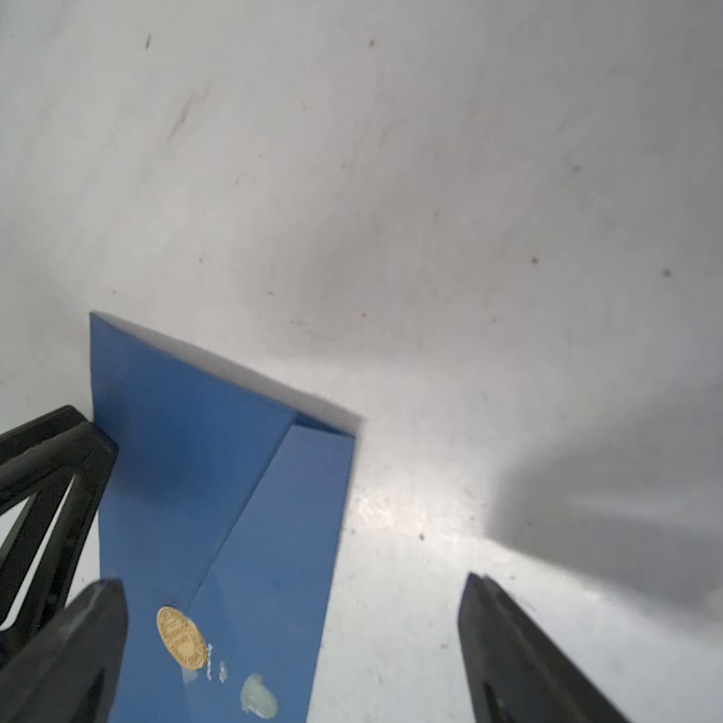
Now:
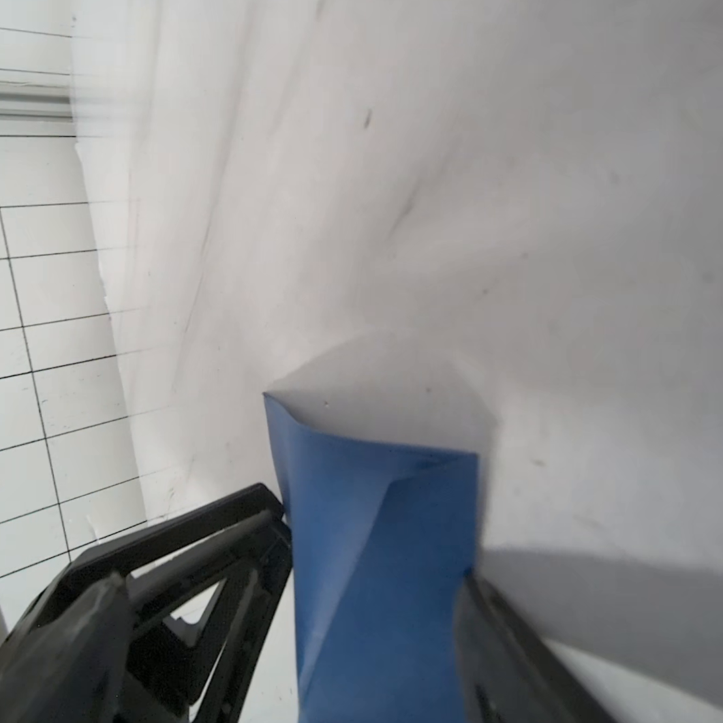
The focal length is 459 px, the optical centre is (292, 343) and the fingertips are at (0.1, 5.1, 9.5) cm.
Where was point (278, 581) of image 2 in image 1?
[100, 480]
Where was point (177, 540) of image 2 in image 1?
out of view
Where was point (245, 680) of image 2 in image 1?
[70, 572]
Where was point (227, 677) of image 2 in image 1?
[51, 573]
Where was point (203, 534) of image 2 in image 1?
[4, 459]
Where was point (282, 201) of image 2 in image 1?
[65, 112]
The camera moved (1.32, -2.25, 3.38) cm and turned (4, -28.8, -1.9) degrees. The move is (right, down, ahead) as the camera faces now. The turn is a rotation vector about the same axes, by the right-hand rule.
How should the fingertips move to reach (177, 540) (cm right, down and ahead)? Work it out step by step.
In image 1: out of view, so can't triangulate
Estimated depth ≈ 17.3 cm
Right of the camera ≈ -4.3 cm
Down from the camera ≈ 6.9 cm
From the fingertips = (right, down, depth) - fingertips = (-4.3, 6.9, 17.3) - (0.1, 5.1, 9.5) = (-4.4, 1.8, 7.8) cm
Between the fingers? no
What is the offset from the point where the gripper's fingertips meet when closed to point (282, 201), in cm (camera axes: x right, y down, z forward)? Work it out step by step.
In image 1: (65, 112)
Lens distortion: small, but non-square pixels can throw off triangulation
Estimated depth ≈ 13.7 cm
Right of the camera ≈ -0.3 cm
Down from the camera ≈ -4.0 cm
From the fingertips = (right, down, depth) - fingertips = (-0.3, -4.0, 13.7) - (0.1, 5.1, 9.5) = (-0.4, -9.1, 4.2) cm
Between the fingers? no
